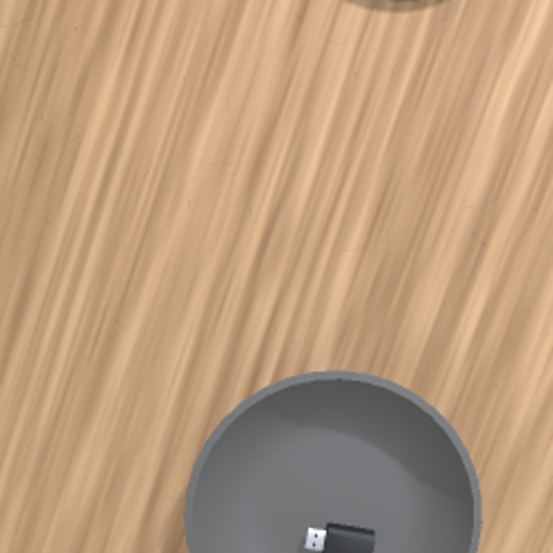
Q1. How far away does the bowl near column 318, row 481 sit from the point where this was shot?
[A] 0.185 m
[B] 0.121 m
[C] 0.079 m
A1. [A] 0.185 m

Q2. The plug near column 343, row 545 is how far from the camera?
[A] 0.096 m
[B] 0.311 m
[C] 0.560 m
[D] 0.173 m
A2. [D] 0.173 m

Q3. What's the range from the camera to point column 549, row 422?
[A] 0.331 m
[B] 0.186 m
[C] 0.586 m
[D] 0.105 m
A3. [B] 0.186 m

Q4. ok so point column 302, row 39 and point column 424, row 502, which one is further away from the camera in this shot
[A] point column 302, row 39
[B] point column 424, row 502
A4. [A] point column 302, row 39

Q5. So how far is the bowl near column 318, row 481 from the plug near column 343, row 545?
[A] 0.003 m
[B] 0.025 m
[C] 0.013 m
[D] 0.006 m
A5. [B] 0.025 m

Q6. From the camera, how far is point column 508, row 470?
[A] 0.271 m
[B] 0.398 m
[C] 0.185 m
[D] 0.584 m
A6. [C] 0.185 m

